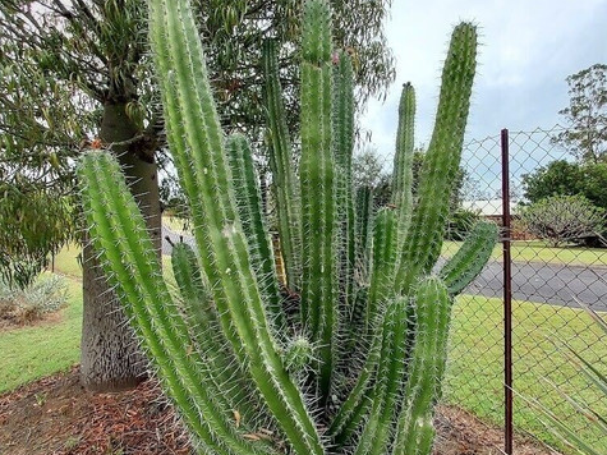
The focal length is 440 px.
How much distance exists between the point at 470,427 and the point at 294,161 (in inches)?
88.4

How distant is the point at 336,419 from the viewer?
2.00 m

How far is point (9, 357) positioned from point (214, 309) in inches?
185

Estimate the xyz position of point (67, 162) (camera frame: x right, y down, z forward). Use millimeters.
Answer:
(-1367, -374, 2567)

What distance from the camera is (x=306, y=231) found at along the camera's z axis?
204cm

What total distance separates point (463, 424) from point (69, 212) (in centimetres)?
299

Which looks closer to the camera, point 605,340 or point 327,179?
point 327,179

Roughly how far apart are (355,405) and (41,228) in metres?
1.96

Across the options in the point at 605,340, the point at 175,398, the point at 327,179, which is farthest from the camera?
the point at 605,340

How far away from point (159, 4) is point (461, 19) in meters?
1.39

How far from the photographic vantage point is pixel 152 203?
3.40 meters

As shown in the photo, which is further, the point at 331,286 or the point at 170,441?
the point at 170,441

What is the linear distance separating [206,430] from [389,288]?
39.9 inches

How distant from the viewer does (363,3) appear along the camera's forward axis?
3.52 metres

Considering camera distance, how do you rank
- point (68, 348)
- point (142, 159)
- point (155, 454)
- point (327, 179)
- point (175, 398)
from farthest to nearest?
1. point (68, 348)
2. point (142, 159)
3. point (155, 454)
4. point (327, 179)
5. point (175, 398)

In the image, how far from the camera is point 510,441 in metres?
2.64

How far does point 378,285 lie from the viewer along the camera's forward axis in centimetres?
211

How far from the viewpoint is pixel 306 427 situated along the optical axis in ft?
5.42

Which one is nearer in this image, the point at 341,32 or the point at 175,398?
the point at 175,398

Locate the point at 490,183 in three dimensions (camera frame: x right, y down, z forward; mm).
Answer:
(1349, -318, 3100)

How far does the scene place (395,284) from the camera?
2.11 meters

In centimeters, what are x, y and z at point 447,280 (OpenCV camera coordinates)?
(77, 28, 230)

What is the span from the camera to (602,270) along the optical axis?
7876 millimetres
